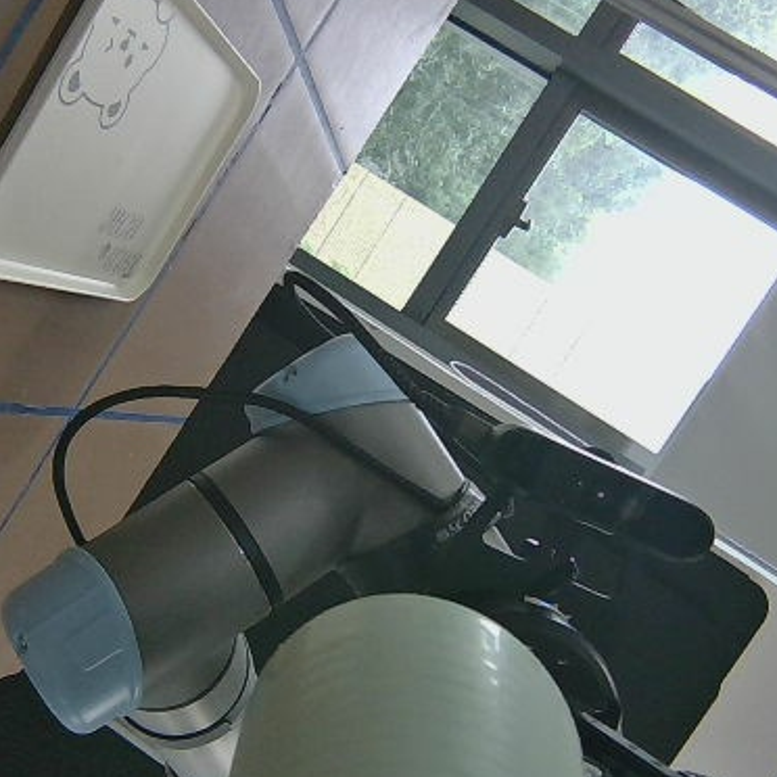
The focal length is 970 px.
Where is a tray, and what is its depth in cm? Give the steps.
Pixel: (136, 111)
Opposite edges: (38, 285), (198, 4)
Span in the image = √((198 - 38)² + (285 - 4)²) = 323 px
Physical span ≈ 22.4 cm
Distance = focal length × physical span / span in the image = 970 × 22.4 / 323 = 67.3 cm
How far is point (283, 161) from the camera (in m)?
1.034
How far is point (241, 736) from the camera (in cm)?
17.0
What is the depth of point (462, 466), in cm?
48.0
